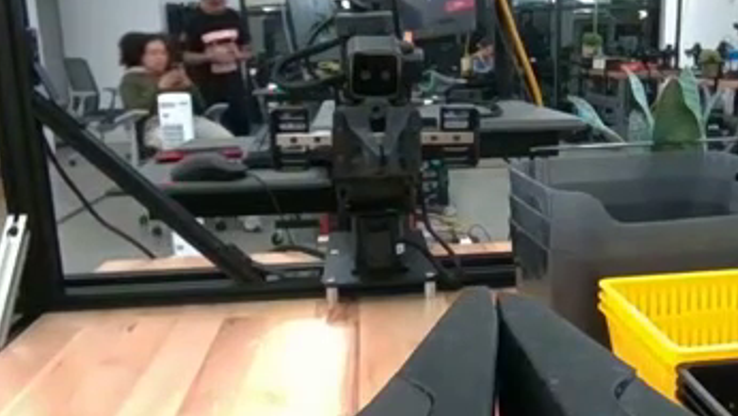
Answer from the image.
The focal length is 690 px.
the surface at [395, 250] z distance from camera	77.7 centimeters
the surface at [254, 193] z distance from camera	110.2 centimeters
the surface at [530, 218] z distance from camera	60.2 centimeters
the surface at [406, 54] z distance from camera	61.8 centimeters
the surface at [244, 321] z distance from camera	71.1 centimeters
the surface at [579, 13] z distance from camera	490.5 centimeters
viewer distance to the surface at [67, 131]	73.2 centimeters
est. distance the surface at [395, 250] to the surface at [254, 193]	39.3 centimeters
